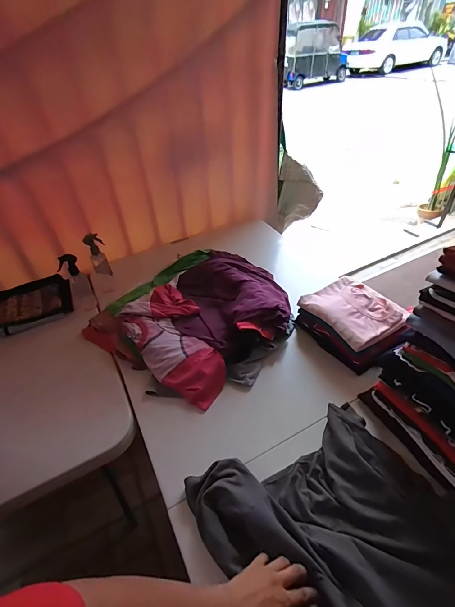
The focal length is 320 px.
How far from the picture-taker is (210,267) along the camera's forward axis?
41.02 inches

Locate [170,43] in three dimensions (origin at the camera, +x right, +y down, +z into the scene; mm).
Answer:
(-165, -746, 910)

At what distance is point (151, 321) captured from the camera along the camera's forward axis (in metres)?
0.899

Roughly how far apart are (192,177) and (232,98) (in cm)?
29.4

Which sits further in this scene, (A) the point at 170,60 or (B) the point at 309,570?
(A) the point at 170,60

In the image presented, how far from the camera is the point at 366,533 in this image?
54.9cm

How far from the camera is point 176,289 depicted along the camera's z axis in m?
1.004

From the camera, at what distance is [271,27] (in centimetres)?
104.7

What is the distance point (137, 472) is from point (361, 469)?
3.857 feet

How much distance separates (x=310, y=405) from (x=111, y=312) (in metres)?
0.606

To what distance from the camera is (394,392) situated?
635 mm

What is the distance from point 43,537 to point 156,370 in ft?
3.012

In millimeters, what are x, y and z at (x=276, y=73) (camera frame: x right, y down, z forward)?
(176, -827, 1141)

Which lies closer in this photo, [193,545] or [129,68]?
[193,545]

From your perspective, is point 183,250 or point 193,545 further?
point 183,250

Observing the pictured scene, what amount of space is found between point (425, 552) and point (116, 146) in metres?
1.253

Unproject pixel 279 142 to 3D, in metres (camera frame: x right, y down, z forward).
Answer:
(0.214, -0.661, 1.306)

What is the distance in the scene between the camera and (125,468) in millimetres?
1459

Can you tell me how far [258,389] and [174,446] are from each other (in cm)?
23.7

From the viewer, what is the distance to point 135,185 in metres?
1.125

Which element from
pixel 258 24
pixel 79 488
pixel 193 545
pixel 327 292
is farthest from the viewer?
pixel 79 488

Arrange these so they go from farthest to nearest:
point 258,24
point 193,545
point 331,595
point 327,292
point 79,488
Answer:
point 79,488, point 258,24, point 327,292, point 193,545, point 331,595

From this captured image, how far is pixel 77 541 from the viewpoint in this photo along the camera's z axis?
118.2 centimetres
